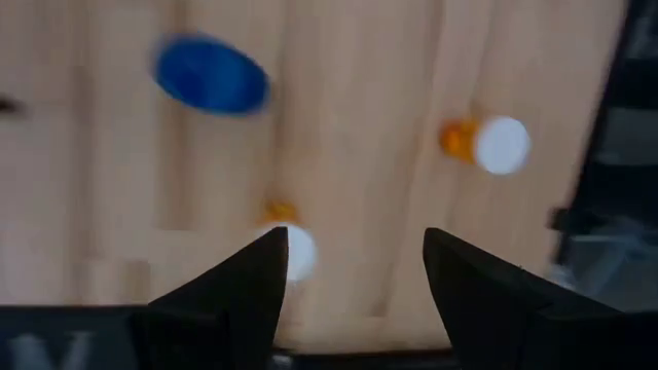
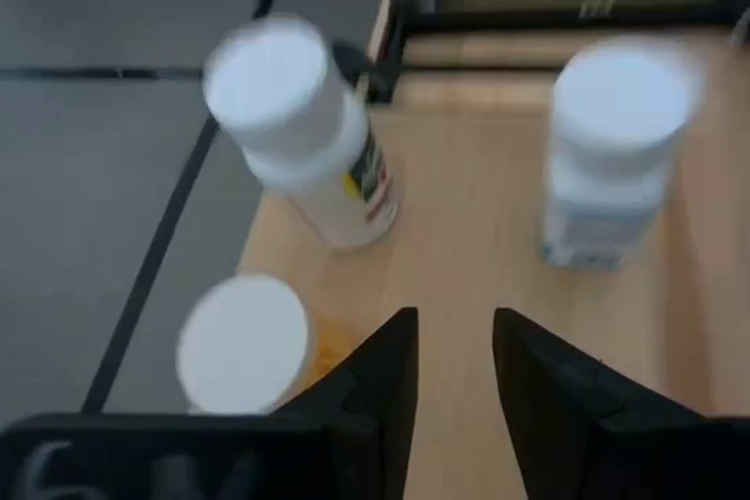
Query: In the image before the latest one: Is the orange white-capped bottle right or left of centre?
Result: Right.
